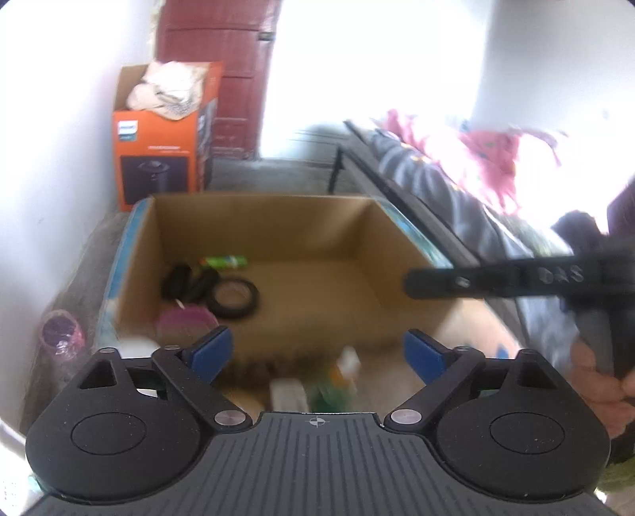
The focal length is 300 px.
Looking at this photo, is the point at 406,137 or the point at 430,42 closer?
the point at 406,137

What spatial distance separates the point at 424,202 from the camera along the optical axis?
74.5 centimetres

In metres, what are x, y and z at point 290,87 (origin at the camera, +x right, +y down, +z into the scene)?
(-0.187, -1.154, 1.732)

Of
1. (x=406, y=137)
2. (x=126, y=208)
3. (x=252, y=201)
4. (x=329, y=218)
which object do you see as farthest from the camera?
(x=126, y=208)

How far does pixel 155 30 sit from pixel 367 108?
158.2 centimetres

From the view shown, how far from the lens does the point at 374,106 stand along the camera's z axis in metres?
1.94

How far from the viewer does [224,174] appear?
1.73 m

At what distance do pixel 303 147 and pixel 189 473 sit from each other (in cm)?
217.3

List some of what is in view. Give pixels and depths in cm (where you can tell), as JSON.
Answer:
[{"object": "green tube", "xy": [224, 261], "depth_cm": 39.1}, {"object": "pink cup", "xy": [60, 337]}, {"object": "orange appliance carton", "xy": [159, 159], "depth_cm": 111.8}, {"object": "open cardboard box", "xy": [369, 238], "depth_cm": 43.3}]

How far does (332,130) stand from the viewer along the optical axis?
2.00 m

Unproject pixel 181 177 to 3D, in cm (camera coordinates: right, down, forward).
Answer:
(-61.4, -37.7, 119.6)

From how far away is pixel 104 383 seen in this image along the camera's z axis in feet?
0.24

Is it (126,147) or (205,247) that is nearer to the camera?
(205,247)

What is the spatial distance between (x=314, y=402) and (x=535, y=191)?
81.7cm

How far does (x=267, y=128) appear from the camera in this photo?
1882mm

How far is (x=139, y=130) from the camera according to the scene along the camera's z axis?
3.332 feet

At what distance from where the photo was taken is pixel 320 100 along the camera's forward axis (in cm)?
183.0

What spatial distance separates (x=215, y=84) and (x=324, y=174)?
40.15 inches
